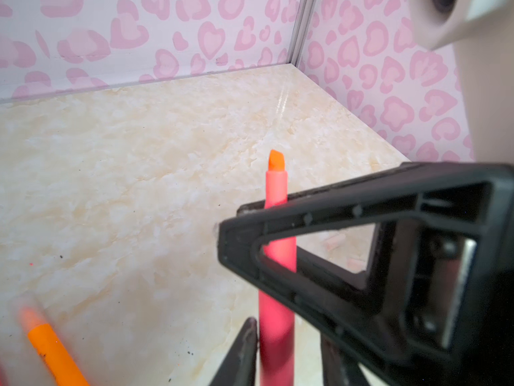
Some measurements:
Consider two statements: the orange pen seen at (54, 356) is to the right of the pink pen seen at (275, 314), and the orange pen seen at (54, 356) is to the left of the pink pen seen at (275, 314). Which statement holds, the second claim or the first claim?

the second claim

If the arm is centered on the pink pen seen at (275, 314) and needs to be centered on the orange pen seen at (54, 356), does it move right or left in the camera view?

left

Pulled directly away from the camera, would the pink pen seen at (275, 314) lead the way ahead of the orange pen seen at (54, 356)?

no

